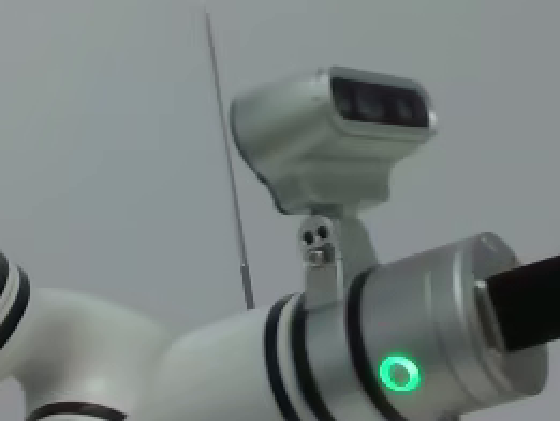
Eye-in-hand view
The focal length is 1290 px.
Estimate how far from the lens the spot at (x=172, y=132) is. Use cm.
82.9
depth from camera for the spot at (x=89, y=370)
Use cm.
51.9
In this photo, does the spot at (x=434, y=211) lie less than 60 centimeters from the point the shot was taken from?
no
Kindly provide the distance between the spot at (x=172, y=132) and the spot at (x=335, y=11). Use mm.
133
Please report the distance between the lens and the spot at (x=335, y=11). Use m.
0.844
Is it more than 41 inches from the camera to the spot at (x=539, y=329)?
no
